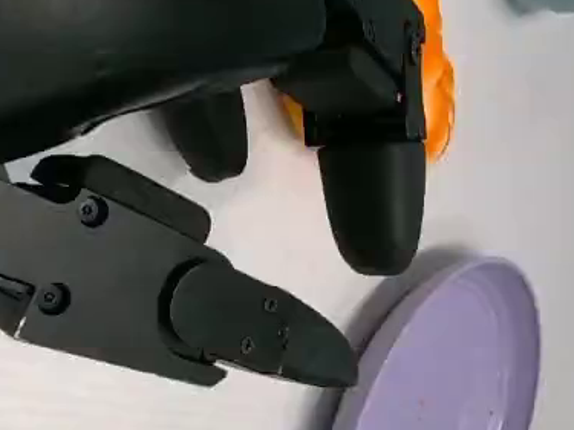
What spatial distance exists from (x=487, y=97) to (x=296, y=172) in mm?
138

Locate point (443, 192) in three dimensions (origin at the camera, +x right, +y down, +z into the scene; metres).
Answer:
(0.077, -0.011, 0.294)

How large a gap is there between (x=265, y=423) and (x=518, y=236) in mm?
204

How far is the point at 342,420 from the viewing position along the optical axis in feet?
0.820

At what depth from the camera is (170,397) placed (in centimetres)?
20.8

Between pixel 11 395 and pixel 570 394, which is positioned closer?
pixel 11 395

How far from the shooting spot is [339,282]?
254 mm

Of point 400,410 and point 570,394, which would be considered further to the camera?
point 570,394

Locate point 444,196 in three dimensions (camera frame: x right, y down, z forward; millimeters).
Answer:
(79, -9, 296)

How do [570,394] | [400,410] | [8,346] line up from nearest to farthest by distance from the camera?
[8,346], [400,410], [570,394]

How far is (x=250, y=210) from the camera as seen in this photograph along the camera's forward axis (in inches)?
8.45

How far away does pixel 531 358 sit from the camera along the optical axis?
36.7 cm

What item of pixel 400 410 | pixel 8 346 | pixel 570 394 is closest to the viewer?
pixel 8 346

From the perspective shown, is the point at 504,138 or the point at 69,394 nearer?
the point at 69,394

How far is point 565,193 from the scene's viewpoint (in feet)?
1.302

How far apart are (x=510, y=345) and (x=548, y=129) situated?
0.447 ft

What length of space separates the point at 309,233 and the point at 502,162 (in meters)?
0.150

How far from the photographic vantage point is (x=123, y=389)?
19.5 centimetres

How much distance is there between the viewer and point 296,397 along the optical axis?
9.86 inches

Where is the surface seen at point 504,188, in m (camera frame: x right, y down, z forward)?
(0.124, -0.015, 0.337)

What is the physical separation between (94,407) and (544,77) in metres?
0.298

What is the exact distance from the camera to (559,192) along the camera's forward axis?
390mm

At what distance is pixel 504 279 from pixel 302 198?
0.149 metres
